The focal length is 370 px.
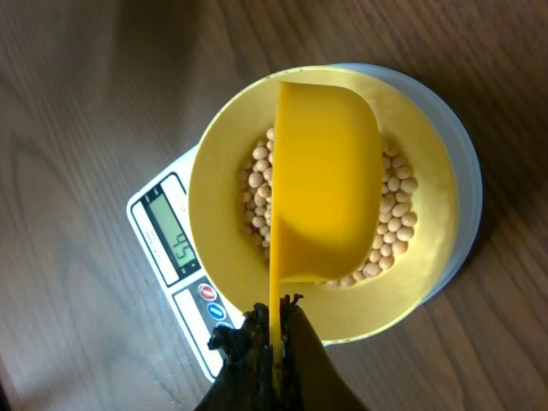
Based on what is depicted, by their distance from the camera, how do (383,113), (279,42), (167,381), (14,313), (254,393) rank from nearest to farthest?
(254,393)
(383,113)
(279,42)
(167,381)
(14,313)

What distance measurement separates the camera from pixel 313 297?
194 mm

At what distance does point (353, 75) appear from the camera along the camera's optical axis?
0.15m

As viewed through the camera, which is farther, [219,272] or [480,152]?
[480,152]

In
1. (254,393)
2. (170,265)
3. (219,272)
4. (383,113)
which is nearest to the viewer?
(254,393)

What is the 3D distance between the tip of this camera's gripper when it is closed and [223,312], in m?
0.16

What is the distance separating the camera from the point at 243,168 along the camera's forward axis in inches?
7.71

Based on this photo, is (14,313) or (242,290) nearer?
(242,290)

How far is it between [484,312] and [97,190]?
29.4cm

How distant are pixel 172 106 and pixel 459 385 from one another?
0.870 feet

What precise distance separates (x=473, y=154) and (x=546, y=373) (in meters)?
0.13

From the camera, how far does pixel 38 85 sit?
32.3cm

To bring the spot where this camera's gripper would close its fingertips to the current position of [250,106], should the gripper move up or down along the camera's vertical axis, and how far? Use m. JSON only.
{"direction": "up", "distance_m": 0.080}

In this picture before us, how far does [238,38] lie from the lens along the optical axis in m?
0.26

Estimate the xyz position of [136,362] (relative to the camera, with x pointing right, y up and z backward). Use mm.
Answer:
(-115, -131, -305)

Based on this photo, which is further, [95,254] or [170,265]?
[95,254]

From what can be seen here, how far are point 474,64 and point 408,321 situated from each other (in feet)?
0.51

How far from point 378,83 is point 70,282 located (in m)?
0.31

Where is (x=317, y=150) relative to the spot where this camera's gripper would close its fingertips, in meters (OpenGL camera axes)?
(0.015, 0.049, -0.004)

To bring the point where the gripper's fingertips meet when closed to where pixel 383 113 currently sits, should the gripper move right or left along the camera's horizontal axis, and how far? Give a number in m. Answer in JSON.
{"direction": "right", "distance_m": 0.051}

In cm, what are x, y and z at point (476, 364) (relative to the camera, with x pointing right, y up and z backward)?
(11.8, -9.3, -21.8)

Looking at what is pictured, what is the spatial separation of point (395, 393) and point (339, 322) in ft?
0.34

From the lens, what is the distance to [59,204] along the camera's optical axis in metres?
0.32

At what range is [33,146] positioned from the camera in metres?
0.33

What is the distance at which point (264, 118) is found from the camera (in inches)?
7.07

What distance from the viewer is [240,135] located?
18.2 centimetres

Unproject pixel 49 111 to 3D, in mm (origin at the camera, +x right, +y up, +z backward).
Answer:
(-199, 83, -320)
